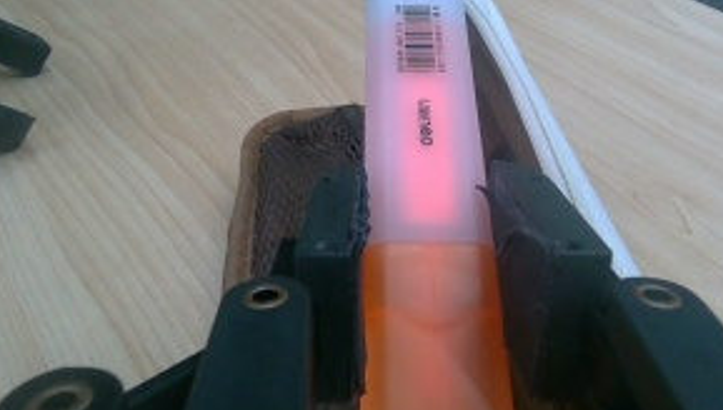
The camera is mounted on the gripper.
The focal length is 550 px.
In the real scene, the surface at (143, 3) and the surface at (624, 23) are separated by 14 in, point to point.
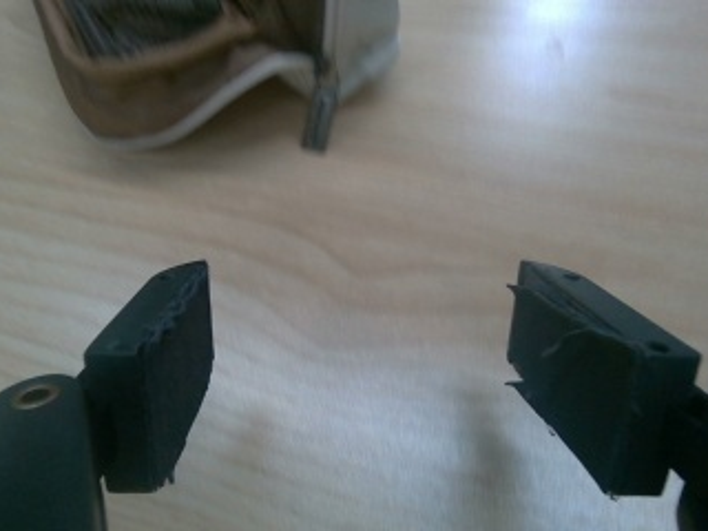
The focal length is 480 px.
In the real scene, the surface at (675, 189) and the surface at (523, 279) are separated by 4 in, point to point.
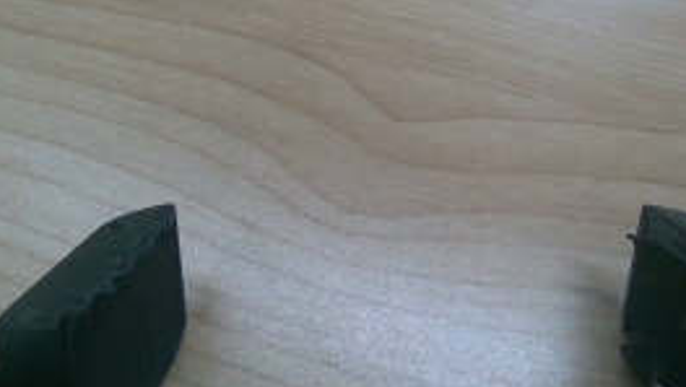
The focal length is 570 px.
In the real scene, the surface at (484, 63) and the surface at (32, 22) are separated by 4 in, point to point.
